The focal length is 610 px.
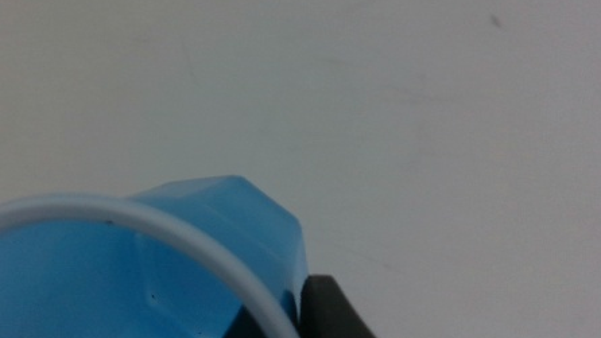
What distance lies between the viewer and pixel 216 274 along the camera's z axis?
0.159 m

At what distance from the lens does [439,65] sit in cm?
25.0

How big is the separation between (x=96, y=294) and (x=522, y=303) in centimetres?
18.6

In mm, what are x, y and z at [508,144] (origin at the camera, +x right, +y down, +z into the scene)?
(84, -10, 256)

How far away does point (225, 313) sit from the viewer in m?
0.159

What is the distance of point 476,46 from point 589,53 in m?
0.044

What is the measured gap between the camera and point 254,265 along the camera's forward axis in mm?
220

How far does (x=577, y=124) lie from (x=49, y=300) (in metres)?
0.211

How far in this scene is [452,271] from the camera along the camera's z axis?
261 millimetres

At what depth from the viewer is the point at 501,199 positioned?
25.8 centimetres

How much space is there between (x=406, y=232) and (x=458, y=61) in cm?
7.3

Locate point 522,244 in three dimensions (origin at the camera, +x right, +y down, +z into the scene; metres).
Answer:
(0.091, 0.031, 0.261)

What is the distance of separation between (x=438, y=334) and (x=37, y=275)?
0.177 m

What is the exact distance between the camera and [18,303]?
13.6cm

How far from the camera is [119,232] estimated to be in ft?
0.510

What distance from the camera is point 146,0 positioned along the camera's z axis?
0.242 metres

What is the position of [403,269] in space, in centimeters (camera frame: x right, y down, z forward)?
(4.3, 4.2, 26.0)

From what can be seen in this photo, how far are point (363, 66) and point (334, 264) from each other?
8.3 centimetres
